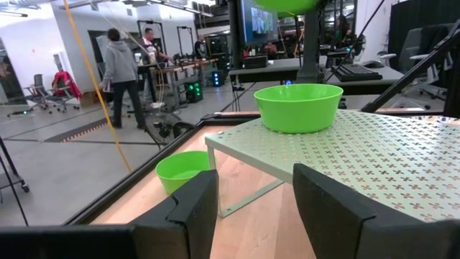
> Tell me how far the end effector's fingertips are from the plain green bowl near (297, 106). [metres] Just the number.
0.190
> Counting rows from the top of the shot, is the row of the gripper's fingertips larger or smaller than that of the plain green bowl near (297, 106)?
larger
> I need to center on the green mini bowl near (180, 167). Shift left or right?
left
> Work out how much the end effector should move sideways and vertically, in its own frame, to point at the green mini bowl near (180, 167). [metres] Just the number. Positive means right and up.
[-0.120, -0.182]
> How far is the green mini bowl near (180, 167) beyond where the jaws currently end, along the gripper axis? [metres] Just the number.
0.336
